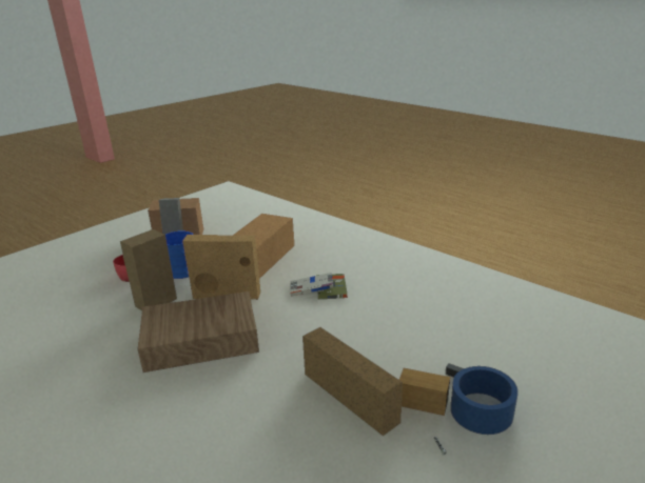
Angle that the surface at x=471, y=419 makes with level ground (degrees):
90
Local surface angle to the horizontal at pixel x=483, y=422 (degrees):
90
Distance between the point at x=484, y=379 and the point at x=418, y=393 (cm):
11
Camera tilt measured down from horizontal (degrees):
26
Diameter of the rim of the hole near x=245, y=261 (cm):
2
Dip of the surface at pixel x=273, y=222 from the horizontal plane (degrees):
0
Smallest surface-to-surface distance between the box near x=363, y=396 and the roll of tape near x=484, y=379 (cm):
8
